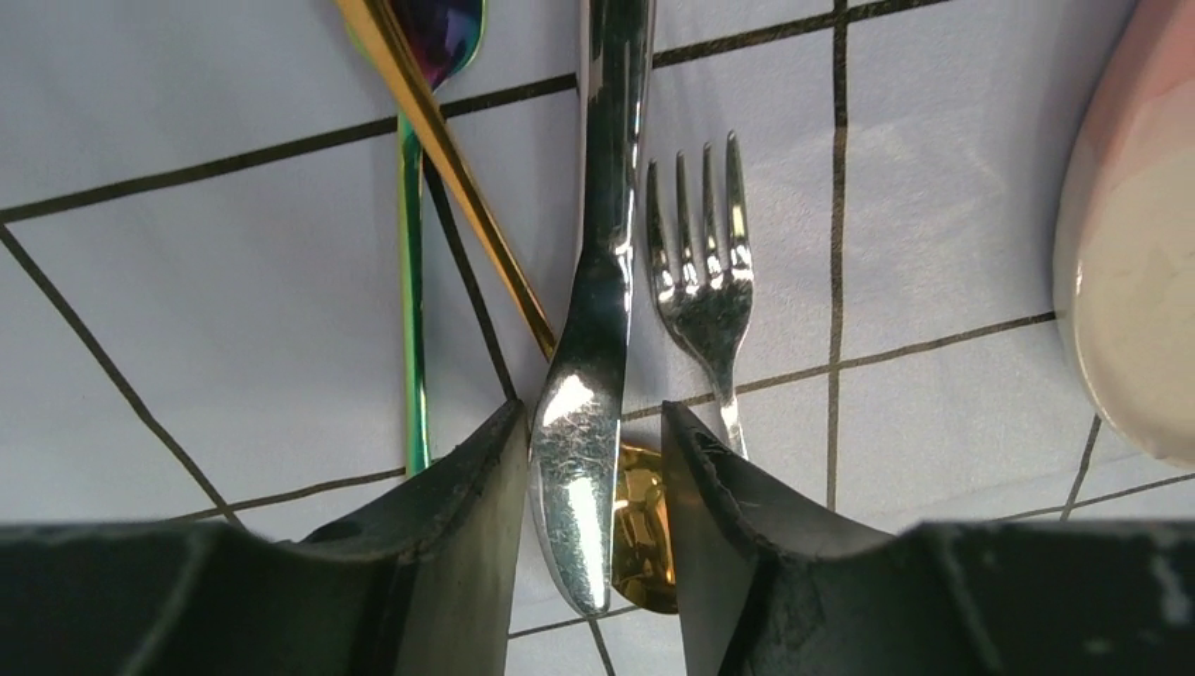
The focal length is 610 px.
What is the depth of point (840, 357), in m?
0.15
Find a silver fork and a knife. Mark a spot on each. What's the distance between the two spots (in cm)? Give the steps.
Silver fork: at (703, 299), depth ≈ 13.9 cm
Knife: at (574, 423), depth ≈ 13.9 cm
Offset across the image ≈ 4.1 cm
Depth offset = 13.9 - 13.9 = 0.0 cm
Total distance = √(offset across the image² + depth offset²) = √(4.1² + 0.0²) = 4.1 cm
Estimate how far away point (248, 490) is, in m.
0.15
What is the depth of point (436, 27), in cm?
10.3
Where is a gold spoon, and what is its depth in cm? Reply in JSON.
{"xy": [644, 571], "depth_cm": 17.0}
